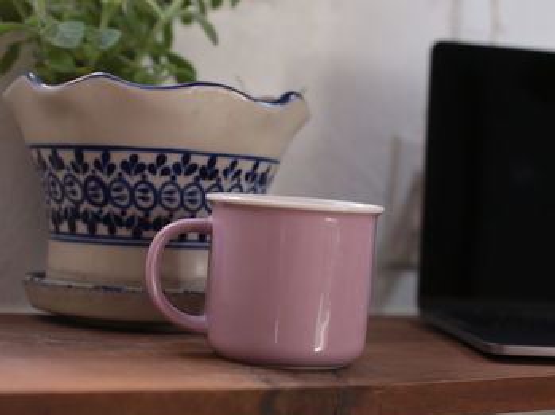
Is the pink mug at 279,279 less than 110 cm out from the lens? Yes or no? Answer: yes
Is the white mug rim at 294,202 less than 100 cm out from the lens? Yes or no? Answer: yes
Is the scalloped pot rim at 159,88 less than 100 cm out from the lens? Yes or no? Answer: yes
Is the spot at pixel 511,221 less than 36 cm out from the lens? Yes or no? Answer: no
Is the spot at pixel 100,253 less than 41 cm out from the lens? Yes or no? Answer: no
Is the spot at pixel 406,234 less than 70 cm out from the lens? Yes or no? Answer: no
